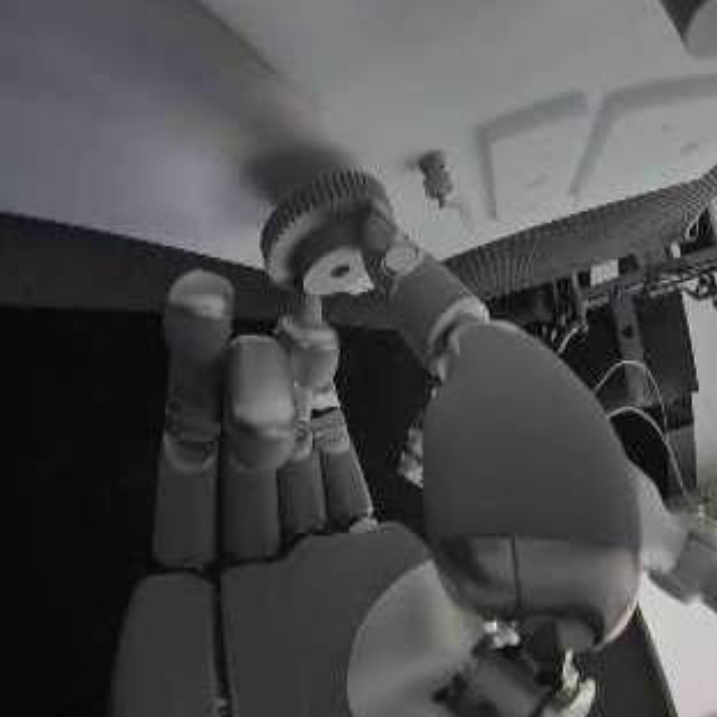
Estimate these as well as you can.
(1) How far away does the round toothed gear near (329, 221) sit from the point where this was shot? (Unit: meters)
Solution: Roughly 0.116 meters.
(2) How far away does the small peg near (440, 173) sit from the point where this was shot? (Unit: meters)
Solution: Roughly 0.130 meters.
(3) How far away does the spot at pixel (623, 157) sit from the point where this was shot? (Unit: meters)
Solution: Roughly 0.133 meters.
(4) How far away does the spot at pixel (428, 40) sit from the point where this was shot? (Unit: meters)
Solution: Roughly 0.070 meters.
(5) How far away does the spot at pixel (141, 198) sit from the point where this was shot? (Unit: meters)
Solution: Roughly 0.107 meters.
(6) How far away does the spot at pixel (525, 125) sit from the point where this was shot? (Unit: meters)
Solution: Roughly 0.108 meters.
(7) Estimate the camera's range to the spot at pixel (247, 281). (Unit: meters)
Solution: Looks like 0.236 meters.
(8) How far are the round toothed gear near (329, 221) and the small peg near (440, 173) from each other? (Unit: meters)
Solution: About 0.057 meters.
